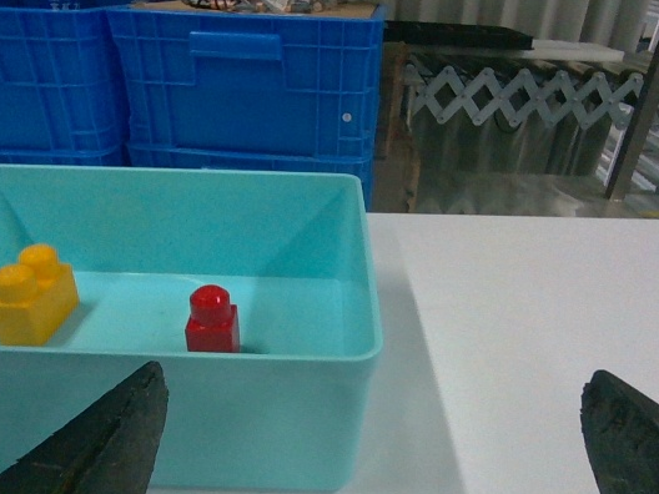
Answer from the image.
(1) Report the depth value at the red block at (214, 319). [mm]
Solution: 315
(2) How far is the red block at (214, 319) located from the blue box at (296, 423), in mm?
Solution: 113
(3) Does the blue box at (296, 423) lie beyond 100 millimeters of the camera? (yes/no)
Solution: Yes.
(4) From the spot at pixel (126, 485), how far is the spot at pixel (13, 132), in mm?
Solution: 646
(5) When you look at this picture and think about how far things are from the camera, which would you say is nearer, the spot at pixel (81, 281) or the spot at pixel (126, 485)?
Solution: spot at pixel (126, 485)
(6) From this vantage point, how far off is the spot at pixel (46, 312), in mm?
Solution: 348
